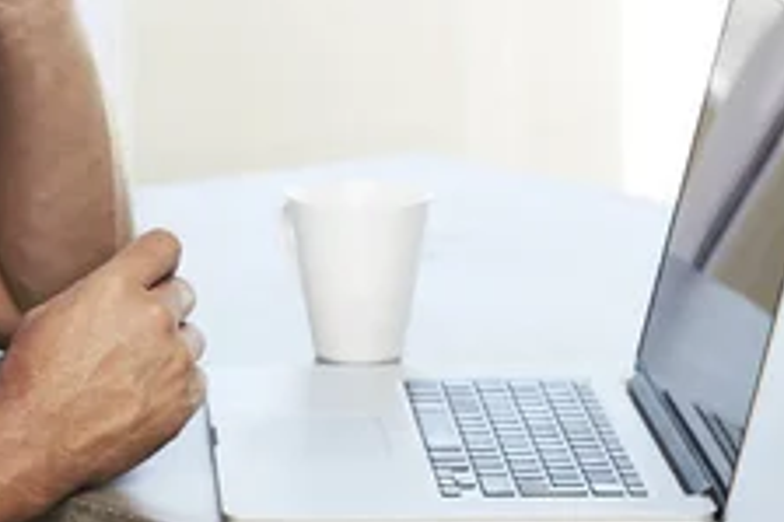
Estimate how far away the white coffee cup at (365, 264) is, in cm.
309.0
